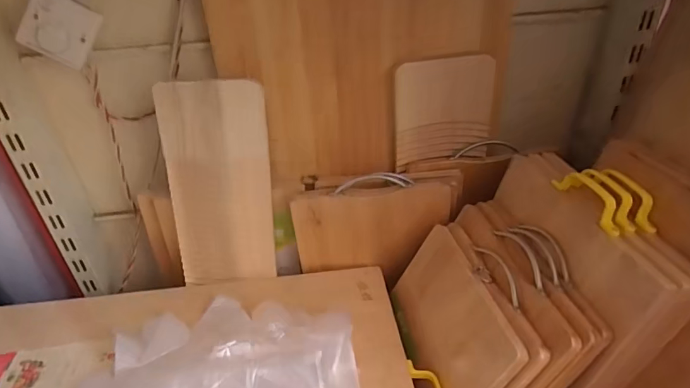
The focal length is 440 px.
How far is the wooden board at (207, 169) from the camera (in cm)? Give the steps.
Endpoints: (207, 80), (227, 280)
True size ≈ 31.9 cm
Size in the image = √((227 - 207)² + (280 - 80)²) = 201 px
Distance = focal length × true size / size in the image = 440 × 31.9 / 201 = 69.8 cm
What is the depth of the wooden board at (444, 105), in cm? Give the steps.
Endpoints: (491, 57), (397, 170)
True size ≈ 24.3 cm
Size in the image = √((491 - 397)² + (170 - 57)²) = 147 px
Distance = focal length × true size / size in the image = 440 × 24.3 / 147 = 72.7 cm
